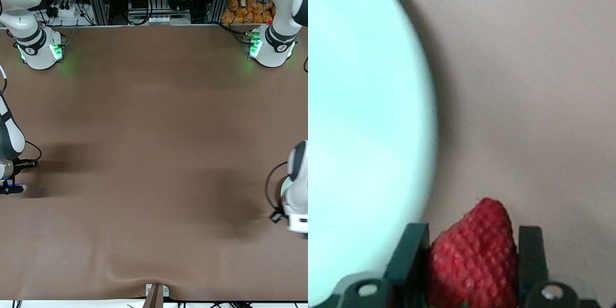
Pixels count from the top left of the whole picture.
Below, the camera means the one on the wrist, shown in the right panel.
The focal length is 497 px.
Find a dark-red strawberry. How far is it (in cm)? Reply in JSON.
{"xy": [476, 270], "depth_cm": 13.5}
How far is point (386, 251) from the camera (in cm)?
22.3
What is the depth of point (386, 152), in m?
0.234
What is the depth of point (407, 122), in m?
0.228
